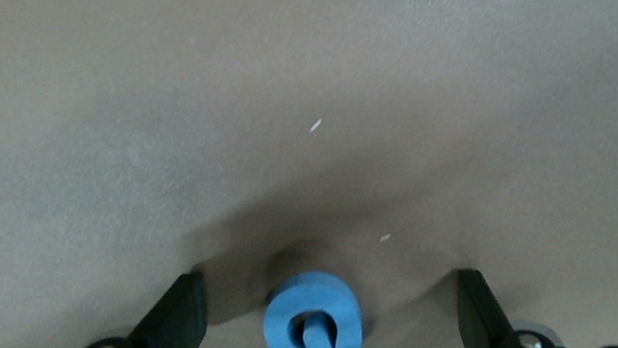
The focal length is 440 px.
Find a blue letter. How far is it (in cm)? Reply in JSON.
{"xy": [314, 326], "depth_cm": 13.9}
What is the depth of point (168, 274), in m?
0.15
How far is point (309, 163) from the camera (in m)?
0.14
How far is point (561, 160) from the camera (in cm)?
14.0
